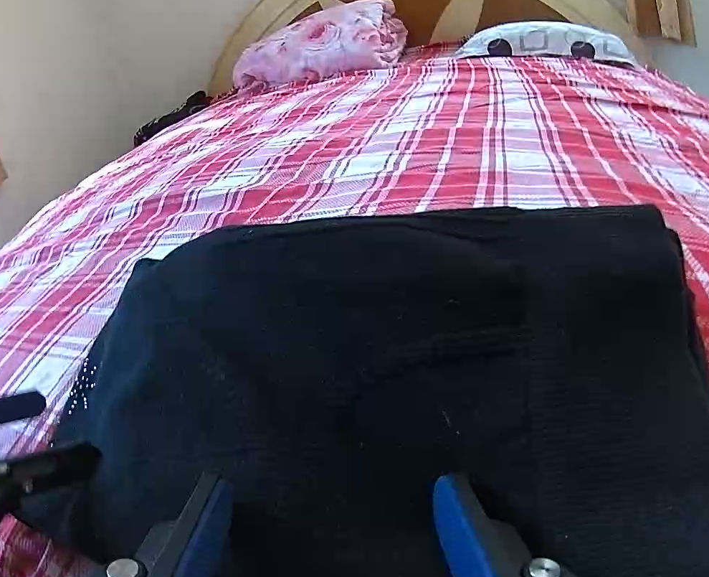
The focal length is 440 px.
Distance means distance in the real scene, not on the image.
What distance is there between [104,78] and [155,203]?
6.151 feet

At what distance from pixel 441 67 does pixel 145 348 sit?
1166 millimetres

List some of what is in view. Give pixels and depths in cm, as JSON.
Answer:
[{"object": "red-and-white plaid bed", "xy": [576, 161], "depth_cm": 40.1}, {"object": "pink pillow", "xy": [325, 42], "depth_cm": 123.5}, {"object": "patterned pillow", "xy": [547, 40], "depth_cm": 115.8}]

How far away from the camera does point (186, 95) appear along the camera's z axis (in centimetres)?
194.8

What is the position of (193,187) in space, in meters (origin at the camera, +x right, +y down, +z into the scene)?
(-0.198, -0.132, 0.524)

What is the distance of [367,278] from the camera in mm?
152

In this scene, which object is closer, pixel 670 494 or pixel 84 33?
pixel 670 494

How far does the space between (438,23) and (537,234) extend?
1.744 metres

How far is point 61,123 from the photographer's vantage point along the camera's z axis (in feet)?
5.172

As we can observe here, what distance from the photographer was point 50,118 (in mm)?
1516

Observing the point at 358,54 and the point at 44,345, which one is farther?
the point at 358,54

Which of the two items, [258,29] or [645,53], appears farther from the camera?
[258,29]

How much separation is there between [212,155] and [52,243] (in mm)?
282

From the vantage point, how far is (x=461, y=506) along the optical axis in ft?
0.287

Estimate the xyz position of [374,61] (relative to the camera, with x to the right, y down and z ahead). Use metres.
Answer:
(0.068, -0.685, 1.208)

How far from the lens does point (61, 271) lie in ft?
1.460

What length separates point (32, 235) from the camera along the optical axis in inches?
25.47

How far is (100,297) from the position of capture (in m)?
0.358
